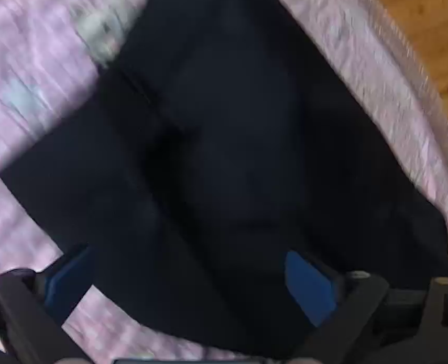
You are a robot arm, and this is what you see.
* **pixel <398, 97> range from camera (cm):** 60.8
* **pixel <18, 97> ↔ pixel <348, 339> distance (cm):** 21.2
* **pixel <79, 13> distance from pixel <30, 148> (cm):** 10.6
